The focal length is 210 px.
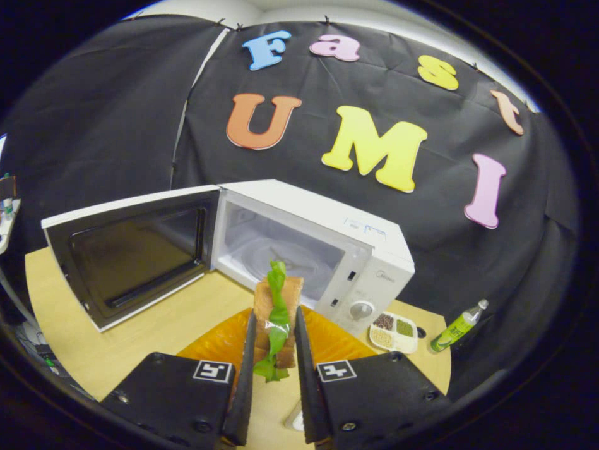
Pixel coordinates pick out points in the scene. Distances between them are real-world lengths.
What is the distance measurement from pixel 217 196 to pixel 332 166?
460 millimetres

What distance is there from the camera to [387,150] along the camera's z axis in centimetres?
62.3

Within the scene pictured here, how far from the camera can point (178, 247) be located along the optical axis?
1.123ft

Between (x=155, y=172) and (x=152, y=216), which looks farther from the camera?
(x=155, y=172)

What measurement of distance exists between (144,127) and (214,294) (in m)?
0.843

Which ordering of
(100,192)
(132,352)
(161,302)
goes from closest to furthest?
(132,352) < (161,302) < (100,192)

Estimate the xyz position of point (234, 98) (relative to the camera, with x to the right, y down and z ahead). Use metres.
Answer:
(-0.248, -0.615, 0.670)

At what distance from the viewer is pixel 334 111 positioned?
0.643 m

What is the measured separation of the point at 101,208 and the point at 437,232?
2.818ft

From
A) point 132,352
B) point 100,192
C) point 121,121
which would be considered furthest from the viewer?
point 100,192

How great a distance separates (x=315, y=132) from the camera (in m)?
0.681

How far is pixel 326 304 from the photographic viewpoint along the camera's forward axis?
35.7cm

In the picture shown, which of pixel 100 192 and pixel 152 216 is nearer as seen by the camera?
pixel 152 216

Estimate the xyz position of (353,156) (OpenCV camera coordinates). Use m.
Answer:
(0.200, -0.274, 0.669)

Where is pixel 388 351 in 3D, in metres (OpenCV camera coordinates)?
(0.227, 0.329, 0.357)

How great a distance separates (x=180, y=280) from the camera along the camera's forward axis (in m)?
0.355

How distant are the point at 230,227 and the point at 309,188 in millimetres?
380

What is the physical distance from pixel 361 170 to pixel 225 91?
68.1cm

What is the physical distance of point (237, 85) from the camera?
2.099ft

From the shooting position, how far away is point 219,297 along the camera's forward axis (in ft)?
1.271

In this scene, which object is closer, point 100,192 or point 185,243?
point 185,243

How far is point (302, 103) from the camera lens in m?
0.659

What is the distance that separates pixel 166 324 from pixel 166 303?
0.059 m
